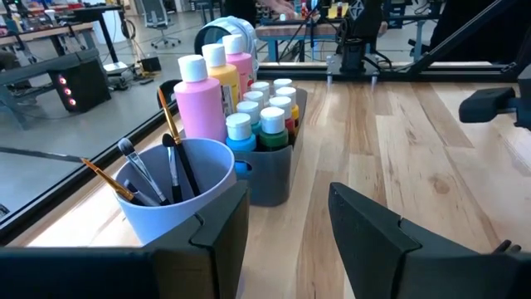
<question>How distant is the cup at [211, 157] from the gripper fingertips?
a: 4.2 inches
b: 1.9 inches</question>
<answer>a</answer>
<question>For this image, determine the depth of the brush handle at [183, 156].
a: 3.8 inches
b: 1.8 inches
c: 7.9 inches
d: 0.9 inches</question>
<answer>c</answer>
<question>In the left-right direction, how far is the brush handle at [183, 156] from the fingers?
a: left: 2.9 inches
b: right: 2.9 inches</question>
<answer>a</answer>
